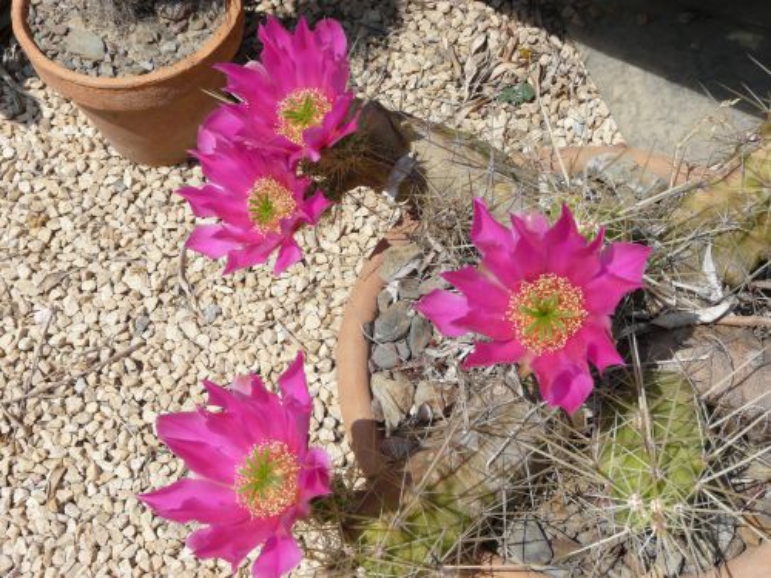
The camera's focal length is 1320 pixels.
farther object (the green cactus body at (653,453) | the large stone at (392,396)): large stone
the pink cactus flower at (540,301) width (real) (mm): 81
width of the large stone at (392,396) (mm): 23
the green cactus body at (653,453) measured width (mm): 49
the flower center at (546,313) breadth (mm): 33
